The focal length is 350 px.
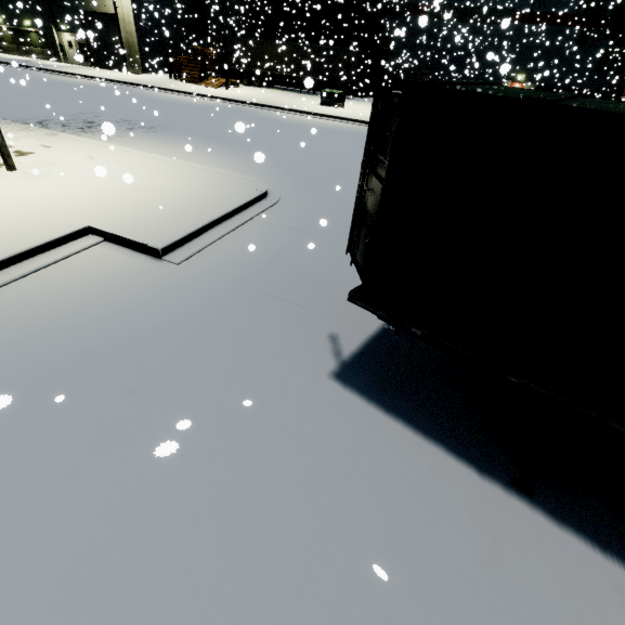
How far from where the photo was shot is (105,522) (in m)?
3.27

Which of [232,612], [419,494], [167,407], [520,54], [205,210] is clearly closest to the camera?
[232,612]

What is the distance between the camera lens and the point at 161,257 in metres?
7.16

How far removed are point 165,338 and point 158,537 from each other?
286 centimetres

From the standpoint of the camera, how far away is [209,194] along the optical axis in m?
9.74

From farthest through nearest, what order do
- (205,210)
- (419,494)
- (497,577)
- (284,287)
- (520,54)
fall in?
(520,54) > (205,210) > (284,287) > (419,494) > (497,577)

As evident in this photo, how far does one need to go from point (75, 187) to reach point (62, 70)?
3173cm

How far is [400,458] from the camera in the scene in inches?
163

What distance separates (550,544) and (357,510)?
6.44 feet

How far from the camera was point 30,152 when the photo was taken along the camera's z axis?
1127cm

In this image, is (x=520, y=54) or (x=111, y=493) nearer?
(x=111, y=493)

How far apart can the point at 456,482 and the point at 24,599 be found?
4.21 meters

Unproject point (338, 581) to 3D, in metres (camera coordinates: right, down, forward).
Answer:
(0.23, 2.42, 3.10)

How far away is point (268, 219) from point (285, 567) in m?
7.97

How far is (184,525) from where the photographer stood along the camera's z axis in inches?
131

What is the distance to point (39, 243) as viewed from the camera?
22.0ft

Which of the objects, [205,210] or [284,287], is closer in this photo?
[284,287]

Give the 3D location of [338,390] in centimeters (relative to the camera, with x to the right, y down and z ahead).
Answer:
(36, 110, 489)

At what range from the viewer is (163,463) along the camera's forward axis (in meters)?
3.79

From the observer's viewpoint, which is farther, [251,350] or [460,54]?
[460,54]

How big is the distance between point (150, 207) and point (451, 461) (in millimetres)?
8506

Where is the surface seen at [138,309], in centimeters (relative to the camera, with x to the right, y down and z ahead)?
(-298, -5, 583)

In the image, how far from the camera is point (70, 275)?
21.1 ft
